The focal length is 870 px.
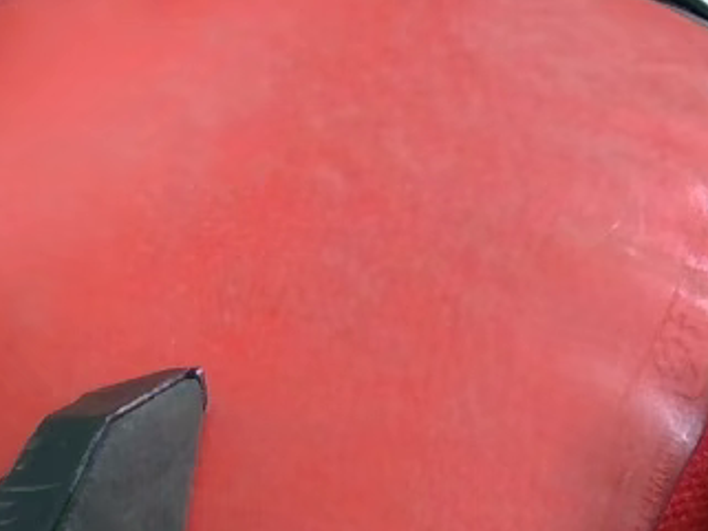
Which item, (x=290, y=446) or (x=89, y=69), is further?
(x=89, y=69)

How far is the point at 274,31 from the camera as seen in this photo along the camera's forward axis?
15.8 centimetres

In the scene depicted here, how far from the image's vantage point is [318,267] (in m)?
0.126

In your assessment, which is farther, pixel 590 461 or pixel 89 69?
pixel 89 69

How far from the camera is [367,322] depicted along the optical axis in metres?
0.120

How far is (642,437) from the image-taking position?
11.0 cm

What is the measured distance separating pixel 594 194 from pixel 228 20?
7.2 centimetres

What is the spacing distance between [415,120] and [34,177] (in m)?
0.061

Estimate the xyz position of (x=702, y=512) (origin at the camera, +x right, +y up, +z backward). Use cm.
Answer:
(4.2, -3.0, -10.1)

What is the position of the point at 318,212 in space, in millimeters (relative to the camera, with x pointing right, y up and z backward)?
(-5, 8, -133)

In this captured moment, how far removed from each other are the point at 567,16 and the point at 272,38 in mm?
57

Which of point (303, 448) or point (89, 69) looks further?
point (89, 69)

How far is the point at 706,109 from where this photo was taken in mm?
148

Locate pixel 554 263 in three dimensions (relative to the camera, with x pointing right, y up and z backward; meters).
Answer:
(0.030, 0.000, -0.128)

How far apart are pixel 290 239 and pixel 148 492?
2.05 inches

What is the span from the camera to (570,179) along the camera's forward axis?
13.9 centimetres

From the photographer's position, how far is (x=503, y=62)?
157mm

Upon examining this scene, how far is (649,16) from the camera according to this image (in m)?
0.168

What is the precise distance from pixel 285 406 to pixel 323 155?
0.046 m

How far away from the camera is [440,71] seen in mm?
155

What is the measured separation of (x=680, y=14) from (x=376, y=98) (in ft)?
0.220
